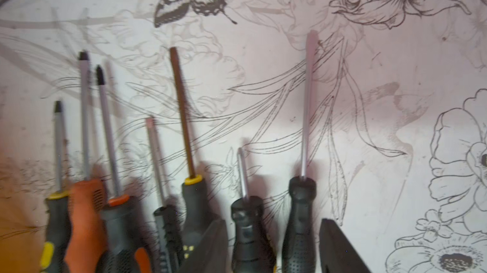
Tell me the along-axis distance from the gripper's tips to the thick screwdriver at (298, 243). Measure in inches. 1.4in
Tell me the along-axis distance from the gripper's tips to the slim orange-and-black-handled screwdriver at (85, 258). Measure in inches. 1.6in
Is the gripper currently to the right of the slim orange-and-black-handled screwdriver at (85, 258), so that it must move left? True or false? True
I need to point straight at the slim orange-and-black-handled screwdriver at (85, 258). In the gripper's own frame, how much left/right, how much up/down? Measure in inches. 5.8in left, 3.4in down
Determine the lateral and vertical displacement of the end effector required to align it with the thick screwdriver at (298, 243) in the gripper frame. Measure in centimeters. 1.7cm right, 6.0cm down
